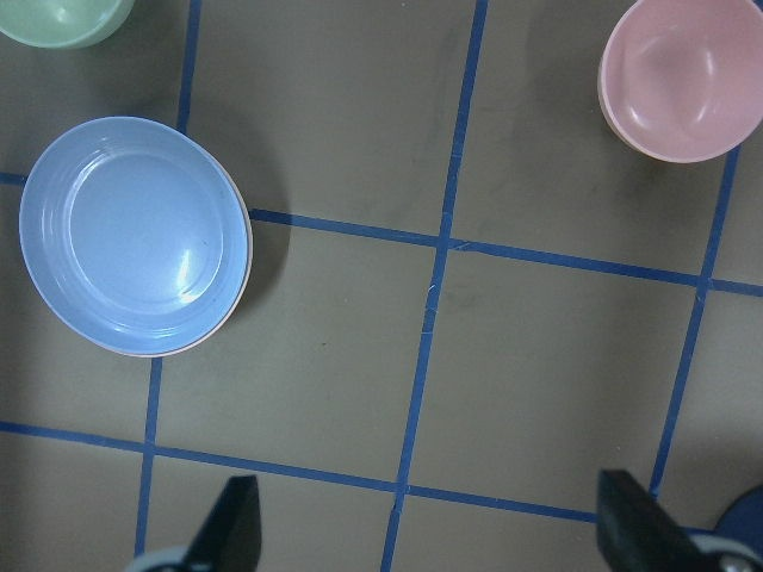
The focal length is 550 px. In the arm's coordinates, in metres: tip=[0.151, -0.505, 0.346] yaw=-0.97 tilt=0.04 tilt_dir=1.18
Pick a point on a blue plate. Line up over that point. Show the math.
Blue plate: at (134, 219)
Where the gripper would land: (407, 320)
Gap right in the image ≈ -0.243 m
Gap up in the image ≈ 0.098 m
Image right, in the arm's axes = (cos(yaw), sin(yaw)) = (cos(-0.97), sin(-0.97)) = (0.565, -0.825)
Image up, in the arm's axes = (-sin(yaw), cos(yaw)) = (0.825, 0.565)
Move = gap right × image right + gap up × image up = -0.243 × (0.565, -0.825) + 0.098 × (0.825, 0.565) = (-0.056, 0.256) m
Goal = tip + move = (0.151, -0.505) + (-0.056, 0.256) = (0.095, -0.249) m
Length of the move = √((-0.056)² + 0.256²) = 0.262 m
Lined up to begin with (within 0.02 m)? 0.262 ≥ 0.02, so no
